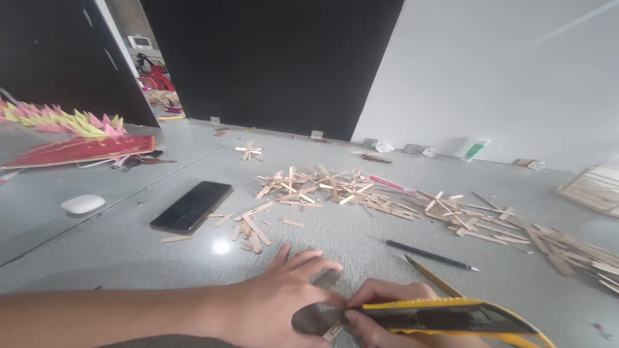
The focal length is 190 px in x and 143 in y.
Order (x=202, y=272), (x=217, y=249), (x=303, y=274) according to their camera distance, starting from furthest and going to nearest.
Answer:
1. (x=217, y=249)
2. (x=202, y=272)
3. (x=303, y=274)

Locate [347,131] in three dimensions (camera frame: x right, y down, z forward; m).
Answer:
(0.142, -0.220, 0.784)

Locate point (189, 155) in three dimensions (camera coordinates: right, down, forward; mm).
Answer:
(-365, -75, 543)

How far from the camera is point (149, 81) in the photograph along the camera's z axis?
1688 mm

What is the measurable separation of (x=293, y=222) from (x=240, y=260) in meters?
0.123

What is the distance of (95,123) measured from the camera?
0.631 meters

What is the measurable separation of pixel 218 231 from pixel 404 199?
41.6 cm

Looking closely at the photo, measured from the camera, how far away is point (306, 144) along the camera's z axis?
72.5 cm

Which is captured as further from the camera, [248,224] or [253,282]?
[248,224]

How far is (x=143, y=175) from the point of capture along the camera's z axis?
421mm

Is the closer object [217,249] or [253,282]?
[253,282]

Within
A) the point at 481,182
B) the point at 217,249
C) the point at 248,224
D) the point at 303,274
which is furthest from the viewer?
the point at 481,182

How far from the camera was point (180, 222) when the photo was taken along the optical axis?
11.71 inches

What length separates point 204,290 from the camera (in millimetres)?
160

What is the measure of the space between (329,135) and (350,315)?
74.6cm

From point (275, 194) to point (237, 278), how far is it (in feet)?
0.737

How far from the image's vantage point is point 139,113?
2.235ft

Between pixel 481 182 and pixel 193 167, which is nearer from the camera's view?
pixel 193 167

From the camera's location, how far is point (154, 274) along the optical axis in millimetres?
219

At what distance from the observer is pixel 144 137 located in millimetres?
604

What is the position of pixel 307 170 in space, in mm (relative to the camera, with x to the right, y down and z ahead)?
(-8, -12, 530)

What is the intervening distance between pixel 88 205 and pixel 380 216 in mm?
564

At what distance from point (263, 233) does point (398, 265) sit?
0.727ft
